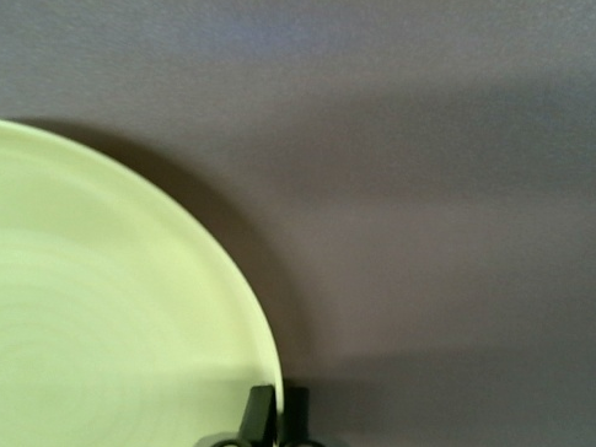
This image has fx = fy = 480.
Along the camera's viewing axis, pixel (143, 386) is 0.160 metres out.
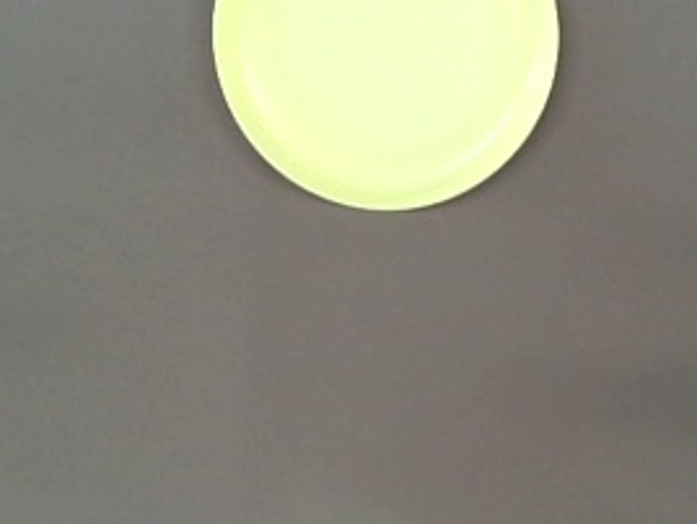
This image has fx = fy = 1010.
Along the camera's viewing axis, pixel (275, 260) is 0.596 metres out.
